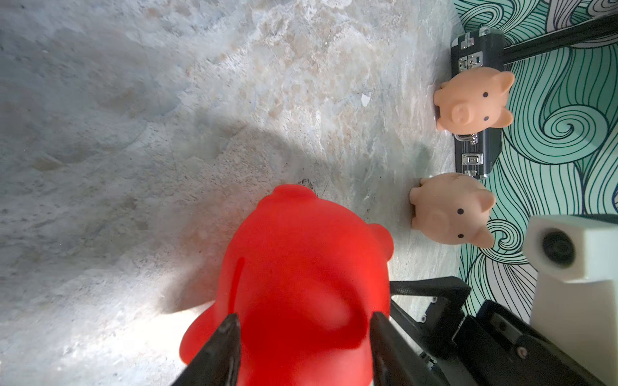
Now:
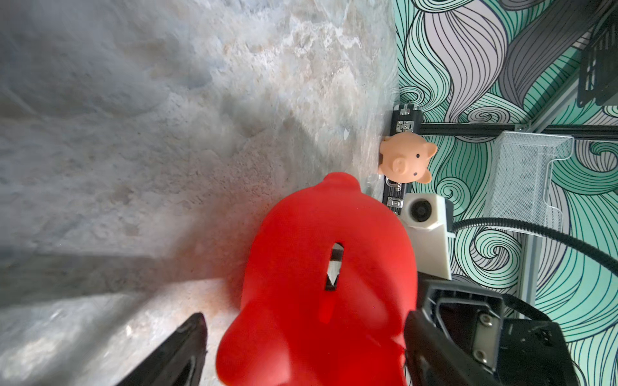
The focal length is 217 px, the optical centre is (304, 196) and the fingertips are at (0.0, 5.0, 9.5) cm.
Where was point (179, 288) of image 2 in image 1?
[192, 265]
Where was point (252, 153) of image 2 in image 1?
[238, 150]
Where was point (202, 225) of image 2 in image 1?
[201, 216]
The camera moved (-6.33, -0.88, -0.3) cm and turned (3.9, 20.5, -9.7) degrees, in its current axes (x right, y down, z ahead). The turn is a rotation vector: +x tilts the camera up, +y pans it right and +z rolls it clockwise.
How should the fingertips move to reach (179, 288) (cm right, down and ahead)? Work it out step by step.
Same point in image 1: (192, 265)
Lens distortion: small
Corrected for the turn = (192, 265) rotated by (-3.9, -20.5, 9.7) degrees = (42, 273)
Shift in x = 42 - 179 = -137 px
Pixels from centre = 42 - 304 = -262 px
Depth = (focal length * move right - pixels from centre * move ahead) / shift = (217 * (-6.33) - (-262) * (-0.3)) / (-137) = (-1373.61 - 78.6) / (-137) = -1452.21 / (-137) = 10.6 cm
Right of the camera: about -6.1 cm
Down from the camera: about 4.2 cm
Offset = (right, down, depth) - fingertips = (-6.1, 4.2, 10.6) - (0.0, 5.0, 9.5) = (-6.1, -0.8, 1.1) cm
Between the fingers? no
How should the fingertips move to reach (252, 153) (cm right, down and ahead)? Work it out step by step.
Same point in image 1: (238, 150)
Lens distortion: small
Corrected for the turn = (238, 150) rotated by (-3.9, -20.5, 9.7) degrees = (150, 138)
Shift in x = 150 - 252 = -102 px
Pixels from centre = 150 - 304 = -154 px
Depth = (focal length * move right - pixels from centre * move ahead) / shift = (217 * (-6.33) - (-154) * (-0.3)) / (-102) = (-1373.61 - 46.2) / (-102) = -1419.81 / (-102) = 13.9 cm
Right of the camera: about -3.4 cm
Down from the camera: about -2.6 cm
Offset = (right, down, depth) - fingertips = (-3.4, -2.6, 13.9) - (0.0, 5.0, 9.5) = (-3.4, -7.6, 4.4) cm
Between the fingers? no
